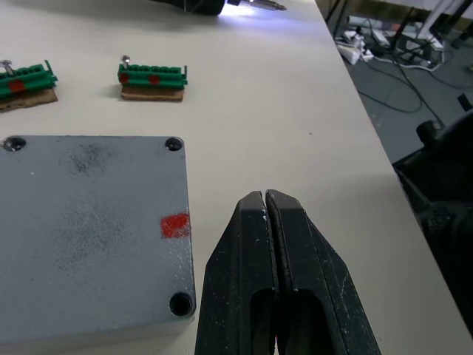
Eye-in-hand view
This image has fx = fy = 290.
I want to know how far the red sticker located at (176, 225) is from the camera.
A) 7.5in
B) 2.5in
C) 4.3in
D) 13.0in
C)

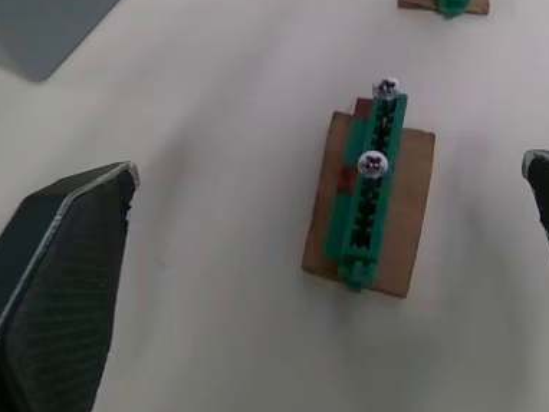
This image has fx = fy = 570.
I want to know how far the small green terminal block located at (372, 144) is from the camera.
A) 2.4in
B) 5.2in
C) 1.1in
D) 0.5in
B)

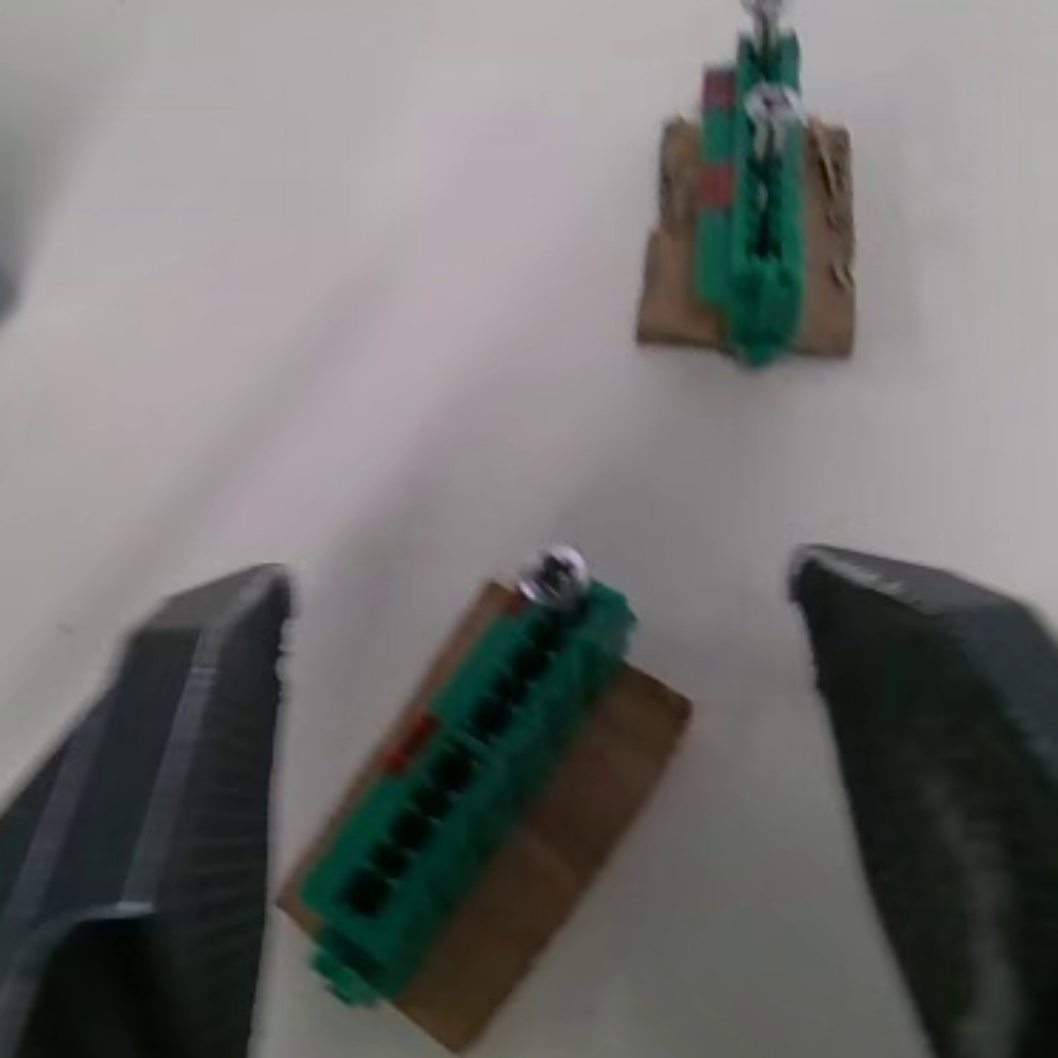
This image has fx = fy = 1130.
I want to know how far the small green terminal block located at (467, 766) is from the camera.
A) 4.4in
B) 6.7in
A)

